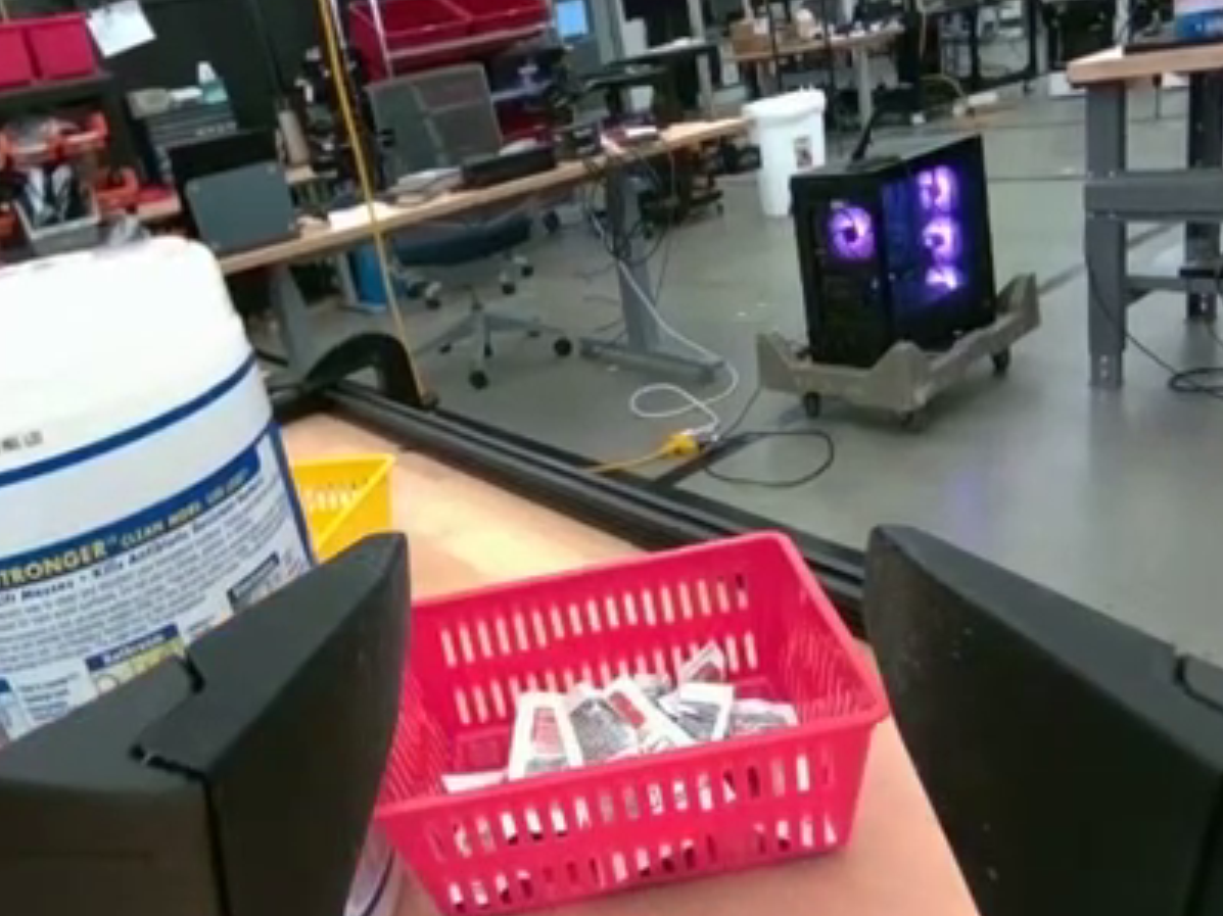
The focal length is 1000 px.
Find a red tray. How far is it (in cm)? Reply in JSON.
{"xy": [721, 807], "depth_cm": 29.7}
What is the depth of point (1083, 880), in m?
0.07
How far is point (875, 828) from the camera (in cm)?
31.9
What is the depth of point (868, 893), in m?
0.30
